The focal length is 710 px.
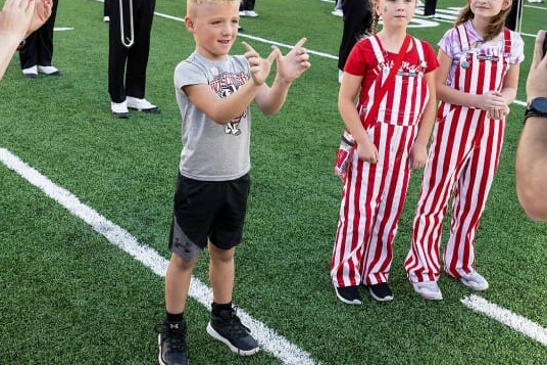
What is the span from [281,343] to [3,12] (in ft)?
6.08

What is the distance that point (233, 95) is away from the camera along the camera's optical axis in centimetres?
260

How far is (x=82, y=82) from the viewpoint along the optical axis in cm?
781

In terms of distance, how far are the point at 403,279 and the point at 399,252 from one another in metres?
0.37

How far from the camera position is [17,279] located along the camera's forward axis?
373cm

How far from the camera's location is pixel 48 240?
4.15 meters

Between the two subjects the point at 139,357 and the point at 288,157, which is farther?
the point at 288,157

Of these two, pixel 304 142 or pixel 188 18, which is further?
pixel 304 142

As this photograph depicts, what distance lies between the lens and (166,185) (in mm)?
5088

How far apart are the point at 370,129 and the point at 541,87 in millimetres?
1893

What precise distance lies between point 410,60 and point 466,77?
0.39 metres

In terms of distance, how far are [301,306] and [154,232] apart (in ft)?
3.83

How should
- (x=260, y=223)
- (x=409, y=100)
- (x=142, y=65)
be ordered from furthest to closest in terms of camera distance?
(x=142, y=65) > (x=260, y=223) > (x=409, y=100)

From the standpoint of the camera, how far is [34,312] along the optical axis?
346cm

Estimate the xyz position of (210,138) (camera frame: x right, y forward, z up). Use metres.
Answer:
(-0.25, 2.83, 0.18)

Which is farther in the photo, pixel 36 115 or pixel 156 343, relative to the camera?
pixel 36 115

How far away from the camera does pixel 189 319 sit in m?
3.50

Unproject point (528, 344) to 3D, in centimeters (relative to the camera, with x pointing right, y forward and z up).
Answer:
(121, 336, -76)

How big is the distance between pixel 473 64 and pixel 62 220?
2601mm

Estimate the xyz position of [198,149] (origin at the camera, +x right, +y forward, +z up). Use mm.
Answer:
(-298, 2844, 132)

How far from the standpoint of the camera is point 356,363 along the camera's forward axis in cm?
318

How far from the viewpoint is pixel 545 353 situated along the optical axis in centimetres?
329

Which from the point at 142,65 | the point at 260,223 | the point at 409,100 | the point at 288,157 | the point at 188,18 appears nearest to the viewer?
the point at 188,18
